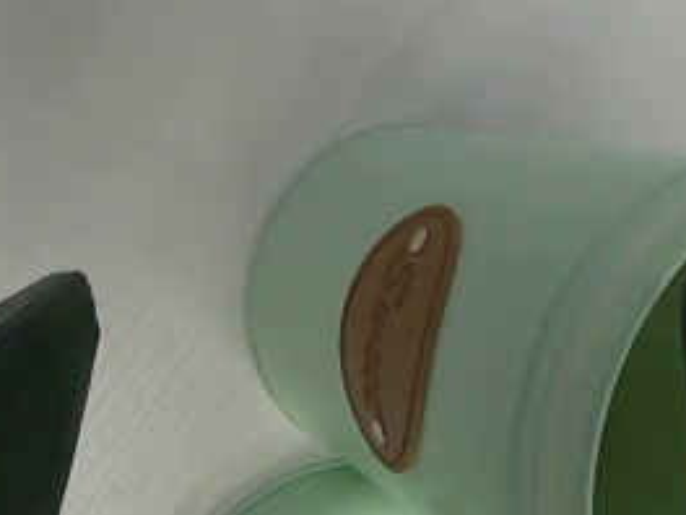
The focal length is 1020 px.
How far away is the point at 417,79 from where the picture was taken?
1.006 ft

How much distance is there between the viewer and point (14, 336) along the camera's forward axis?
0.402 ft

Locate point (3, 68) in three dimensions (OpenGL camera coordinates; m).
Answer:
(-0.085, 0.048, -0.255)

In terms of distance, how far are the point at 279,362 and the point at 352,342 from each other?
2.04 inches

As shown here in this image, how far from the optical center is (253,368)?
30.0 centimetres

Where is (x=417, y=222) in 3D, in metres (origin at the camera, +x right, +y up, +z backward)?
(0.016, 0.008, -0.219)

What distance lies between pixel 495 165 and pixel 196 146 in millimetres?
96

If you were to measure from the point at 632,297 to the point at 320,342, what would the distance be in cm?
10.4

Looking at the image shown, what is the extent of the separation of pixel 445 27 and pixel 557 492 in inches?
6.98

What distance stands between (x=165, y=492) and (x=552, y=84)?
174 millimetres

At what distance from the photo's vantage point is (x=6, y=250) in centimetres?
26.4

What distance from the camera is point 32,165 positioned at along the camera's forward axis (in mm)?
263

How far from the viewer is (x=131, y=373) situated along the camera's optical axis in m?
0.284

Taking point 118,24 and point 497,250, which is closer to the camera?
point 497,250

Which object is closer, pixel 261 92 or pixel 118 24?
pixel 118 24

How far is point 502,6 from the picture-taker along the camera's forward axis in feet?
1.035

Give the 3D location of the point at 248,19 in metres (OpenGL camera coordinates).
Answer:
(-0.026, 0.067, -0.280)

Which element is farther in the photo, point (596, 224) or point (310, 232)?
point (310, 232)

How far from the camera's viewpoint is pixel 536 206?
0.190 m

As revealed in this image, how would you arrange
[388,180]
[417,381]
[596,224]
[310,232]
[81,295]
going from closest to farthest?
[81,295]
[596,224]
[417,381]
[388,180]
[310,232]

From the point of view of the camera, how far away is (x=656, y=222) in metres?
0.169

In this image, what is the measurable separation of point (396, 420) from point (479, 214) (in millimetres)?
50

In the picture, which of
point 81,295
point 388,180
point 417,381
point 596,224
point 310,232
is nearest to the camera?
point 81,295
